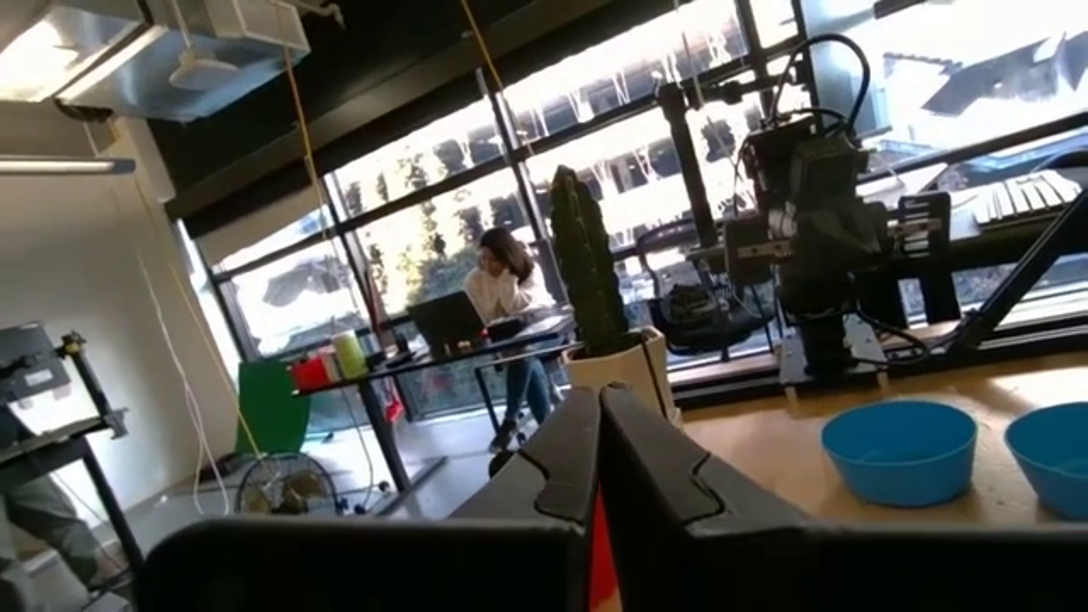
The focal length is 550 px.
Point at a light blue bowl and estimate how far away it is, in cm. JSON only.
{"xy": [896, 442], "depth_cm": 50.8}
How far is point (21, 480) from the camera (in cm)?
239.7
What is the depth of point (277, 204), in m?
3.991
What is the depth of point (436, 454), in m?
3.403
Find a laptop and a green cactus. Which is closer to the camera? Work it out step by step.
Laptop: at (447, 320), depth ~ 255.9 cm
Green cactus: at (583, 254), depth ~ 68.0 cm
Depths: 68.0 < 255.9
Closer to the camera: green cactus
